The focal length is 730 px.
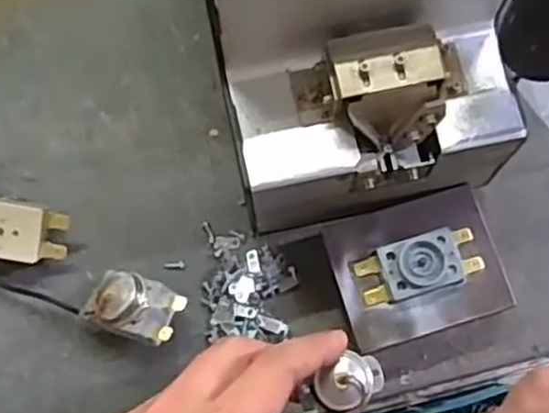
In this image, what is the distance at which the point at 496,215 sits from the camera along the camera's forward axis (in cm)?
38.8

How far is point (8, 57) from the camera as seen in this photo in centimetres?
41.7

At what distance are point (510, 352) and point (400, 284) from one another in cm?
7.5

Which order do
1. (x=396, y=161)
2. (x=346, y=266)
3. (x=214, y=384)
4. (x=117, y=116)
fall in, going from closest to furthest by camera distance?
1. (x=214, y=384)
2. (x=396, y=161)
3. (x=346, y=266)
4. (x=117, y=116)

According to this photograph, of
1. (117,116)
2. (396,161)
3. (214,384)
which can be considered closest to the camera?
(214,384)

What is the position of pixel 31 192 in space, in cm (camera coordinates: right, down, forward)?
(-12.8, -0.7, 38.9)

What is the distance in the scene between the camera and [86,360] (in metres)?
0.369

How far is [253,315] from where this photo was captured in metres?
0.369

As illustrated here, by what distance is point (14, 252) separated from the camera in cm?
35.9

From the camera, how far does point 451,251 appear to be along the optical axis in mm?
345

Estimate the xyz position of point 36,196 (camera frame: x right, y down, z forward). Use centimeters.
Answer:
(-12.6, -0.5, 38.8)

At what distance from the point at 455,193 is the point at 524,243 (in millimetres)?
55

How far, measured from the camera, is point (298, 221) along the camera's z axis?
0.375 m

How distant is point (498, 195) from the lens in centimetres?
38.9

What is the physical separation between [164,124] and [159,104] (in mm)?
12

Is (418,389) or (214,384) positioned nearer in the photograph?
(214,384)

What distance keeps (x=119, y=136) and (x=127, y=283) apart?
0.093 meters

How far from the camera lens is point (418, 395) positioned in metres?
0.366

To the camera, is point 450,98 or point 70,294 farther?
point 70,294

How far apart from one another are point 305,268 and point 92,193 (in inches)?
4.77

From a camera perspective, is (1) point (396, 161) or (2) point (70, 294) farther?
(2) point (70, 294)

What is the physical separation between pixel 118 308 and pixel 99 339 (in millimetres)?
38

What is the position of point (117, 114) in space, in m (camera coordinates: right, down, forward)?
(-0.086, -0.051, 0.406)
